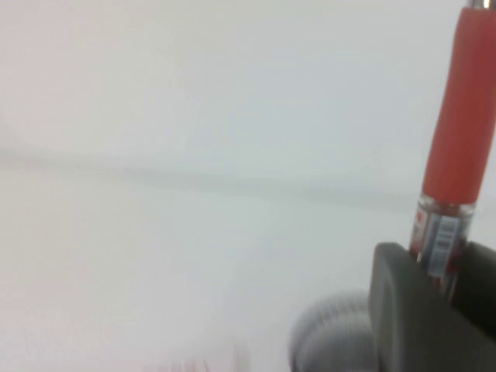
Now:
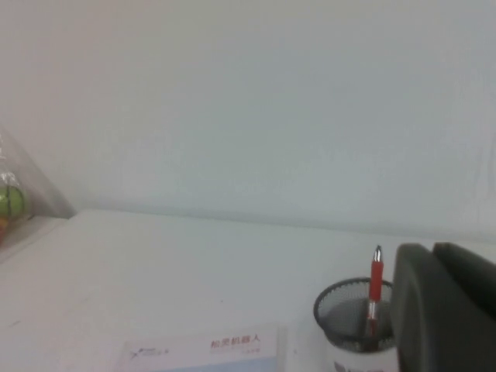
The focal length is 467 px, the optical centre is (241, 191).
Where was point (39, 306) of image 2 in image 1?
out of view
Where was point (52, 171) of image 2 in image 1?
out of view
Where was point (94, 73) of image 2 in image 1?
out of view
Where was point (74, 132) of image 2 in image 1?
out of view
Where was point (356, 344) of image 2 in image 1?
out of view
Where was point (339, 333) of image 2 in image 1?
out of view
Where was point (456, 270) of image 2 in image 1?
on the gripper
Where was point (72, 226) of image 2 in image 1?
out of view
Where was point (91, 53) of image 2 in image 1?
out of view
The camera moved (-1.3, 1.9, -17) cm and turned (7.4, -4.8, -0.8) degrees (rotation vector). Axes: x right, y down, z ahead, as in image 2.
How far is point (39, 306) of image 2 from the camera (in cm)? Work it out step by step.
In image 1: out of view, so can't triangulate
Estimated depth: about 75.1 cm
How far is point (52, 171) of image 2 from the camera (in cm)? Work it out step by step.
In image 1: out of view, so can't triangulate
Estimated depth: about 96.1 cm
